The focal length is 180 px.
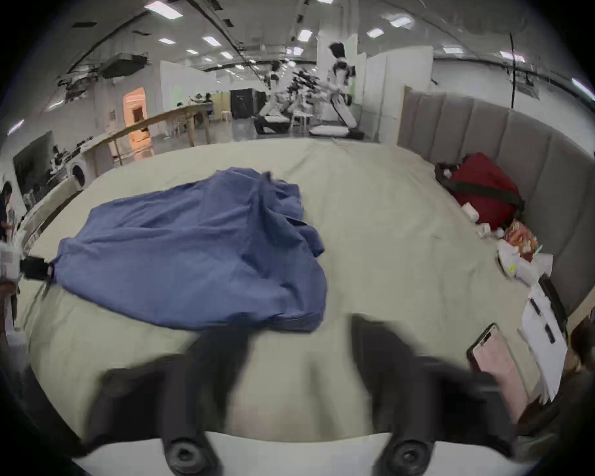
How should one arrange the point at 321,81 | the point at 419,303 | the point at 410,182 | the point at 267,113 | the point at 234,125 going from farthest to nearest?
the point at 234,125 → the point at 267,113 → the point at 321,81 → the point at 410,182 → the point at 419,303

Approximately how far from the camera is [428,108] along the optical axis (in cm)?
54.1

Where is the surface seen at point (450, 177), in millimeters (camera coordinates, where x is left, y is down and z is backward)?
(-487, -193, -433)

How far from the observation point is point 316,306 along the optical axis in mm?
182

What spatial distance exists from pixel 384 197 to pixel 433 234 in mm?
137

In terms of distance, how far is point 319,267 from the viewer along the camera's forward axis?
212mm

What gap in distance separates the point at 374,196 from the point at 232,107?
834.3 cm

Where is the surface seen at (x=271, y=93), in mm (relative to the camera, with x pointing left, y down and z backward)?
(502, -2716, -2771)

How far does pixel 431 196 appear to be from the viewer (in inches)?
15.67

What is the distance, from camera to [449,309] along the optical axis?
6.78 inches

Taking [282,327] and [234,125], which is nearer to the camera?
[282,327]

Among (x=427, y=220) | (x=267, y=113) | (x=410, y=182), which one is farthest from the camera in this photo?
(x=267, y=113)

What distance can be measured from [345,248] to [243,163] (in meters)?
0.46

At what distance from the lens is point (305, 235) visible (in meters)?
0.25

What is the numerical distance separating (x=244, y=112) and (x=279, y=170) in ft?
26.35

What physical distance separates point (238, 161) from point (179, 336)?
1.794 ft

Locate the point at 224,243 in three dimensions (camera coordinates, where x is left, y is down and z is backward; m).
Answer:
(0.101, 0.008, -0.244)

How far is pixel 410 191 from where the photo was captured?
1.335ft

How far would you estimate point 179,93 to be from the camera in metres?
4.62

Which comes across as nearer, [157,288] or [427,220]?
[157,288]

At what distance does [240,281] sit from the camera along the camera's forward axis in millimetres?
201

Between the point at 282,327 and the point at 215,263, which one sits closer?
the point at 282,327

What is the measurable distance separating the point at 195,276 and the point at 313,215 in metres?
0.21
